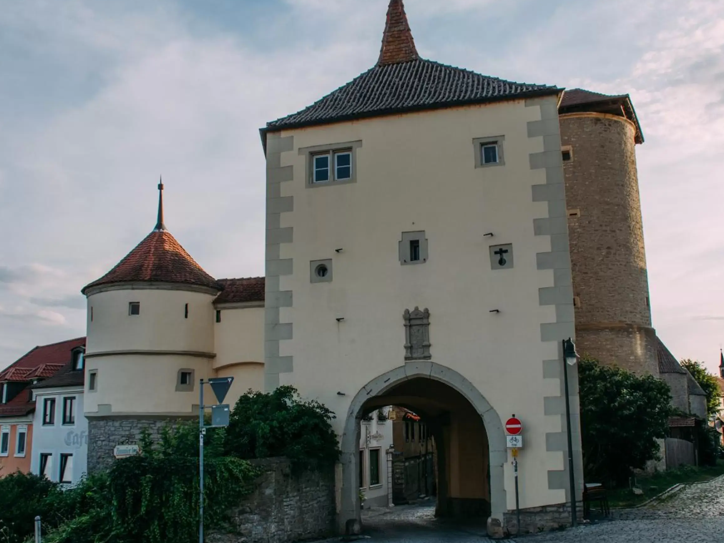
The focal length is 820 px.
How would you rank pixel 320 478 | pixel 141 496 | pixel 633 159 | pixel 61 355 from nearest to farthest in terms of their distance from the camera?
pixel 141 496 < pixel 320 478 < pixel 633 159 < pixel 61 355

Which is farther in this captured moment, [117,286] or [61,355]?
[61,355]

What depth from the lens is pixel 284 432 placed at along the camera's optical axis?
1698 cm

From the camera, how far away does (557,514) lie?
16.9 metres

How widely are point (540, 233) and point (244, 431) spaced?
766 centimetres

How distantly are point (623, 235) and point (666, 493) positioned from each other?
11223 millimetres

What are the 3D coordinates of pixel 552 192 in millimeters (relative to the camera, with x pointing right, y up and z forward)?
(4265, 1760, 18265)

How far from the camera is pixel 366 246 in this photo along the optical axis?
19.3 m

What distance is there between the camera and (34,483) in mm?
19661

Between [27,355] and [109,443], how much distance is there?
2454cm

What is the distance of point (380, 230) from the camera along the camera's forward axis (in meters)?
19.2

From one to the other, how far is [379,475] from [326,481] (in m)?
20.0

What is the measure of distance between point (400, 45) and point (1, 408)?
29120 millimetres

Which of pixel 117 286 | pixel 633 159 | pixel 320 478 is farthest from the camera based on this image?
pixel 633 159

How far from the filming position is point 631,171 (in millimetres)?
34305

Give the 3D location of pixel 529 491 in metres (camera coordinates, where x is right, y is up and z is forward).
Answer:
(3.47, -4.56, 17.02)

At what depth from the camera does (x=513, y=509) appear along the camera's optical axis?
16977mm

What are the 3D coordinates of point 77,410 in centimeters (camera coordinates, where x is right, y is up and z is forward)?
(-1251, -612, 3688)

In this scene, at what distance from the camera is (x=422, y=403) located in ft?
76.2

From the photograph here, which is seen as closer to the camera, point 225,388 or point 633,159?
point 225,388

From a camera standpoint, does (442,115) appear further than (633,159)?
No

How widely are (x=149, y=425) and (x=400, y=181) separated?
12.8m

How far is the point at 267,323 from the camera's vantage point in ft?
64.3
